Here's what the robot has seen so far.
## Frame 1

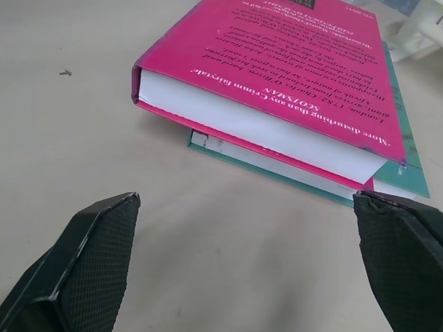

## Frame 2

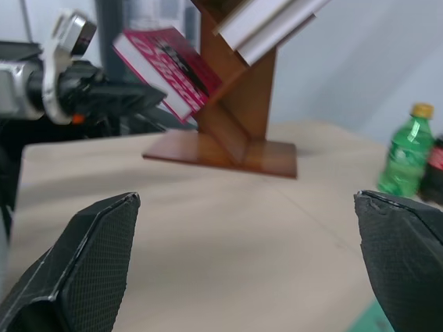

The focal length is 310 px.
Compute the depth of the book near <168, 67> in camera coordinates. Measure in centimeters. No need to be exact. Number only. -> 51
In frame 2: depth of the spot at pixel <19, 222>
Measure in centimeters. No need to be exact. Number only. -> 40
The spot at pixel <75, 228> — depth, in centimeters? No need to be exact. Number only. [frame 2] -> 7
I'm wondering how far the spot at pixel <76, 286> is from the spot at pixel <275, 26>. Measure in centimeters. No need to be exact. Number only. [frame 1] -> 23
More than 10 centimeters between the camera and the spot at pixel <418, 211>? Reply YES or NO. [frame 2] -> NO
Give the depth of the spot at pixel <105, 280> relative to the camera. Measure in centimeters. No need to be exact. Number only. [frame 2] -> 7
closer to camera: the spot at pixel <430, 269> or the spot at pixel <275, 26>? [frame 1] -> spot at pixel <430, 269>
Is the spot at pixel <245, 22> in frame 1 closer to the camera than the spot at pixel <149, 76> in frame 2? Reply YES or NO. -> YES
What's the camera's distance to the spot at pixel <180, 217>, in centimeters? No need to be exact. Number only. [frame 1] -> 17
